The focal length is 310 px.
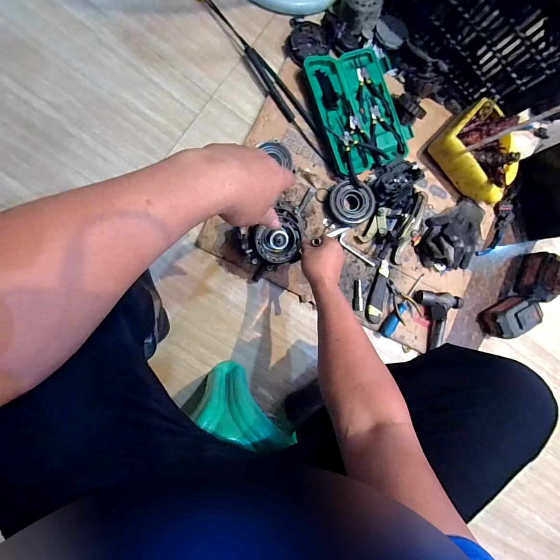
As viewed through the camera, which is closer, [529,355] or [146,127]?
[146,127]

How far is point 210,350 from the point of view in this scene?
2.388 feet

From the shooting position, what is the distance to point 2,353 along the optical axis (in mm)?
164

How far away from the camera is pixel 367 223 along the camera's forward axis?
79.0 cm

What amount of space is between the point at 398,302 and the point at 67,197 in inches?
29.70

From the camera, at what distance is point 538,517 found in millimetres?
931

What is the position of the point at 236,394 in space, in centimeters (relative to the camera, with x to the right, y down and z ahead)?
(-8.2, 21.9, 58.9)

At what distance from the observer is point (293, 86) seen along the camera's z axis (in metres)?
0.784

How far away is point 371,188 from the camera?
2.475 ft

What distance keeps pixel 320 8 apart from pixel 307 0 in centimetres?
3.8

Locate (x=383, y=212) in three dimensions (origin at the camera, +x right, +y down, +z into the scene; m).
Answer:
(0.261, -0.171, 0.780)

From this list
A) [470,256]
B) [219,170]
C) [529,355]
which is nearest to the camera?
[219,170]

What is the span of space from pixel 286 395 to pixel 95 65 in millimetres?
897

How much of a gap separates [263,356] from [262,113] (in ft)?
1.947

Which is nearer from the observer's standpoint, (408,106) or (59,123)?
(59,123)

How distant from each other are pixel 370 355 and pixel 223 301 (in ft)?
1.352

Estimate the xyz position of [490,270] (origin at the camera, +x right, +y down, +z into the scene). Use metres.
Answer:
(0.599, -0.027, 0.877)

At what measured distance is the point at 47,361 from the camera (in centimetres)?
18.6

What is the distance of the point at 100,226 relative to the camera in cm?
19.3

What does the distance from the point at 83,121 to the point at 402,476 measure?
0.883 metres

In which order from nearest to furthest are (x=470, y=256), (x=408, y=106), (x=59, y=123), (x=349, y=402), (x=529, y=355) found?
(x=349, y=402) → (x=59, y=123) → (x=408, y=106) → (x=470, y=256) → (x=529, y=355)

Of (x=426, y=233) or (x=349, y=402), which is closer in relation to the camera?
(x=349, y=402)

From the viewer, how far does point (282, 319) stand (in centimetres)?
76.3
